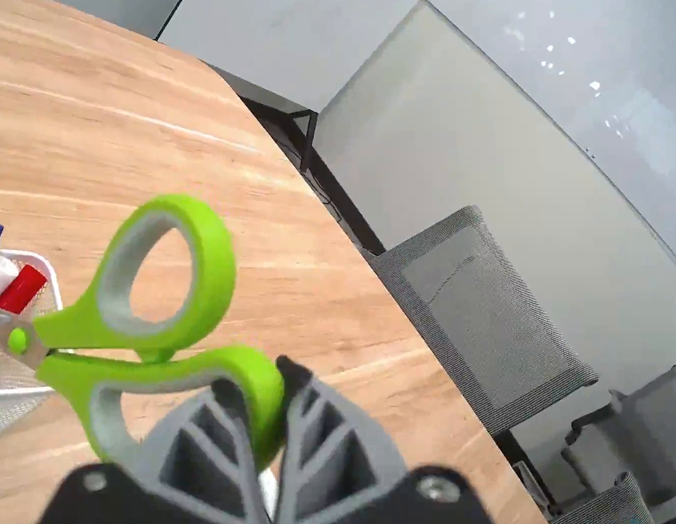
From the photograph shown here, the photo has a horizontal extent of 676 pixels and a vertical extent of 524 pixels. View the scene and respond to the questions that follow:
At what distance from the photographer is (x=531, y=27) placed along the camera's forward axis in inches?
95.27

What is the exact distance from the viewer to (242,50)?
226.0 centimetres

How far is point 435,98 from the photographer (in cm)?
269.1

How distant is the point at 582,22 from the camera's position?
2286mm

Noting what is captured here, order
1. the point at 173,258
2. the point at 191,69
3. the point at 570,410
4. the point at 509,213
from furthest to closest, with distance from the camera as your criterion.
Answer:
the point at 509,213 → the point at 570,410 → the point at 191,69 → the point at 173,258

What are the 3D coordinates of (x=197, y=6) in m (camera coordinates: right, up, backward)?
(-0.576, 1.087, -1.936)

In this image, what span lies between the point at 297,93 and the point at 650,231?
1.869 metres

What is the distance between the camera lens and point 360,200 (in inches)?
115.06

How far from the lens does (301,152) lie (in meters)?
3.089

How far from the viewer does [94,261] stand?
0.461 m

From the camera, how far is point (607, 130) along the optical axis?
7.379ft

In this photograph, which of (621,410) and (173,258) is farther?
(621,410)

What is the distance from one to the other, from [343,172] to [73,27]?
2.312m

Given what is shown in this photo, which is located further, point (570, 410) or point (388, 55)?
point (388, 55)

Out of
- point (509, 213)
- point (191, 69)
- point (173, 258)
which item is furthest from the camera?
point (509, 213)

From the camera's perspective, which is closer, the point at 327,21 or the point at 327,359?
the point at 327,359

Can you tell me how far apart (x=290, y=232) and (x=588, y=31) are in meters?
2.206

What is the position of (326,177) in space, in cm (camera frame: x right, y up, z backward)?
(-5.7, 53.6, -306.7)

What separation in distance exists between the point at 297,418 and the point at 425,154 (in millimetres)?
2749

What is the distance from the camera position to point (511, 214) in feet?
8.179

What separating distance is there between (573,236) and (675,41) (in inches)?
38.65

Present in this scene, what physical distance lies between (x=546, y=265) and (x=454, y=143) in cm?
78.0

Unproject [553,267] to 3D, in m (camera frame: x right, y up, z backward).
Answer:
(1.026, -0.024, -2.386)
